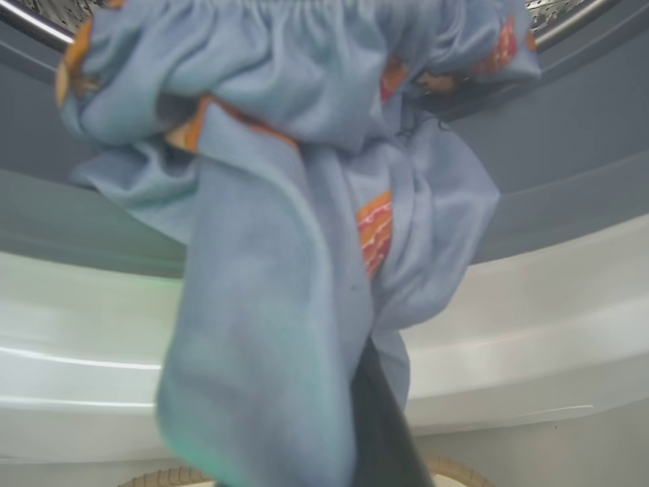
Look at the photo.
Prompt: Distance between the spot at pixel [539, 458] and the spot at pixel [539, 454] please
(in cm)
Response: 0.4 centimeters

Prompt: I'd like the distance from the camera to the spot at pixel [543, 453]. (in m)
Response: 0.340 meters

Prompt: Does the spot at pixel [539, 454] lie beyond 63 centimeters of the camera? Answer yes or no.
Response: no

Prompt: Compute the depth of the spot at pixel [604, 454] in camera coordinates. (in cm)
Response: 34.1 centimeters

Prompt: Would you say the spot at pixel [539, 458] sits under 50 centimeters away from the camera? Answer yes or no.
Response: yes

